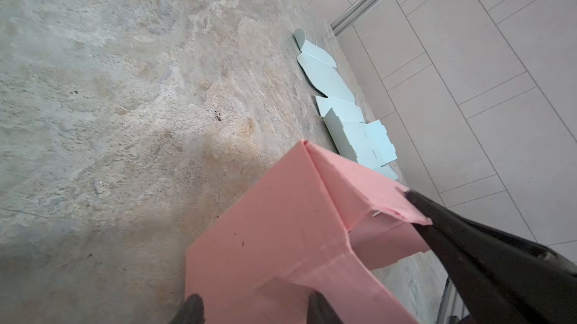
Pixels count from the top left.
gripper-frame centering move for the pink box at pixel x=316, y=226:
2.2 centimetres right, 3.0 centimetres up.
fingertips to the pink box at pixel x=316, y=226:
3.8 centimetres.
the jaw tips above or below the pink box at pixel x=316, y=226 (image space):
Below.
